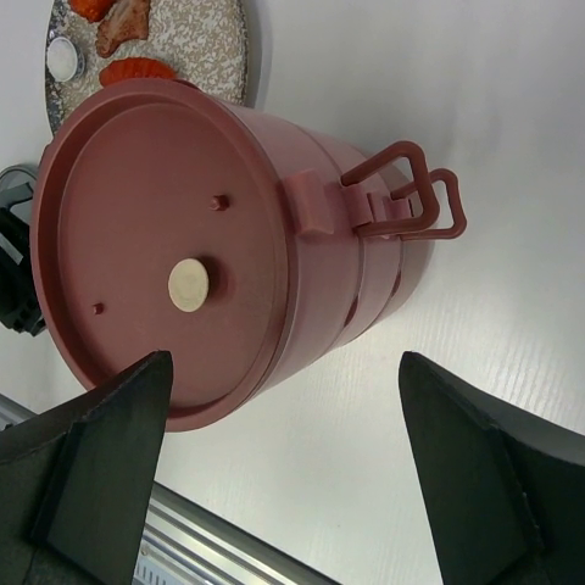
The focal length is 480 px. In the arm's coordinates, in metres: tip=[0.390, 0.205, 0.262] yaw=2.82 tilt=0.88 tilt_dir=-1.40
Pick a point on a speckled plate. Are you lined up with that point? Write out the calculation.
Speckled plate: pixel (196, 35)
Spot straight below the gripper: (450, 287)
Offset right in the image: about -0.226 m
Offset up in the image: about 0.224 m
Image right, in the arm's axes = (cos(yaw), sin(yaw)) = (cos(2.82), sin(2.82)) = (-0.949, 0.316)
Image up, in the arm's axes = (-sin(yaw), cos(yaw)) = (-0.316, -0.949)
Move = offset right * image right + offset up * image up = -0.226 * (-0.949, 0.316) + 0.224 * (-0.316, -0.949) = (0.144, -0.284) m
Target = tip + move = (0.390, 0.205) + (0.144, -0.284) = (0.534, -0.079) m
Distance to move = sqrt(0.144^2 + (-0.284)^2) = 0.318 m
Lined up (within 0.02 m)? 0.318 >= 0.02, so no
